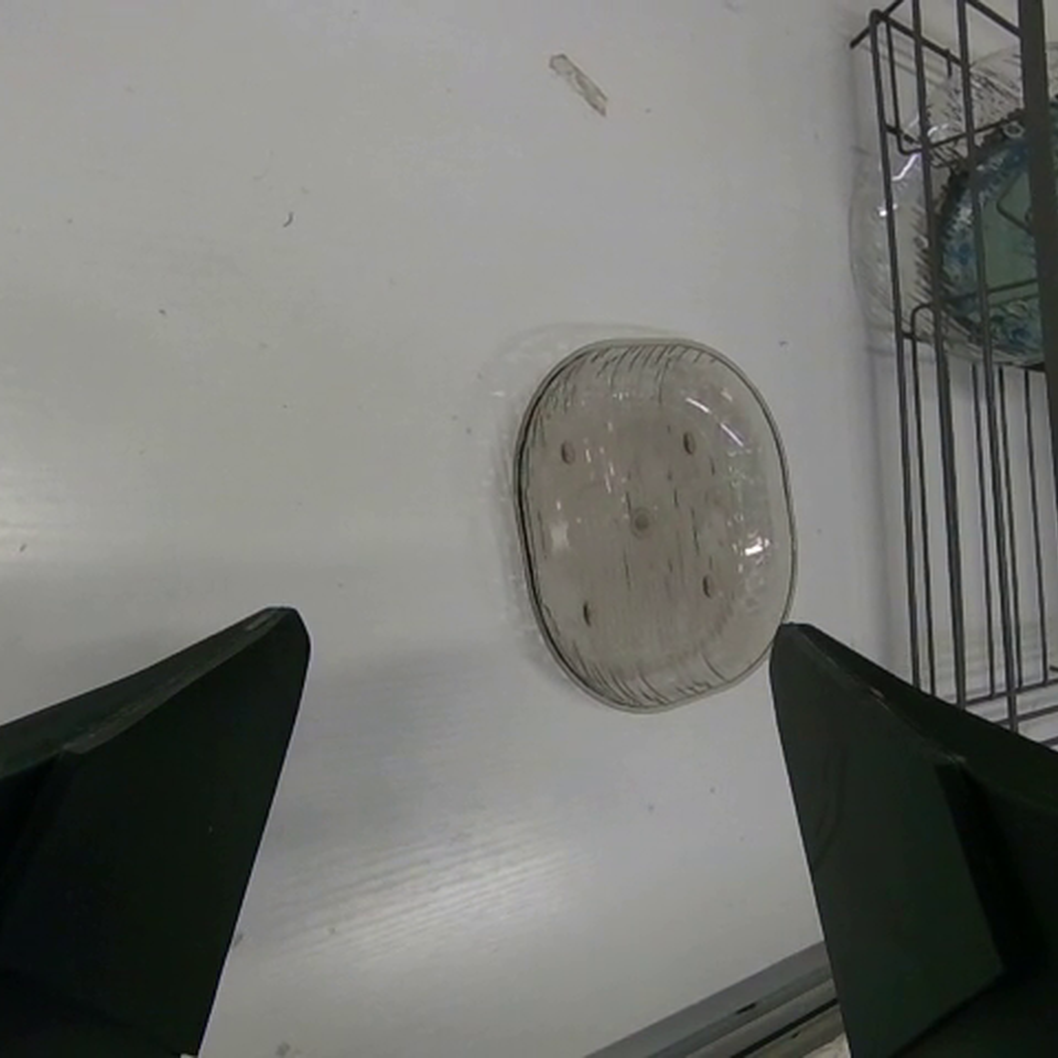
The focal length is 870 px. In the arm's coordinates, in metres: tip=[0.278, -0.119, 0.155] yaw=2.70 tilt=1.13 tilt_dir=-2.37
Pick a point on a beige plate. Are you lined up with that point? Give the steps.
Beige plate: pixel (653, 519)
Where the gripper would land if it went straight down: (268, 637)
Offset right in the picture: about 0.154 m
Offset up in the picture: about 0.052 m
Picture right, in the arm's axes = (cos(yaw), sin(yaw)) = (cos(2.70), sin(2.70)) = (-0.904, 0.427)
Picture up, in the arm's axes = (-sin(yaw), cos(yaw)) = (-0.427, -0.904)
Move = offset right * picture right + offset up * picture up = 0.154 * (-0.904, 0.427) + 0.052 * (-0.427, -0.904) = (-0.161, 0.019) m
New position = tip + move = (0.278, -0.119) + (-0.161, 0.019) = (0.117, -0.100) m
Distance to move = sqrt((-0.161)^2 + 0.019^2) = 0.162 m
Lined up (within 0.02 m)? 0.162 >= 0.02, so no
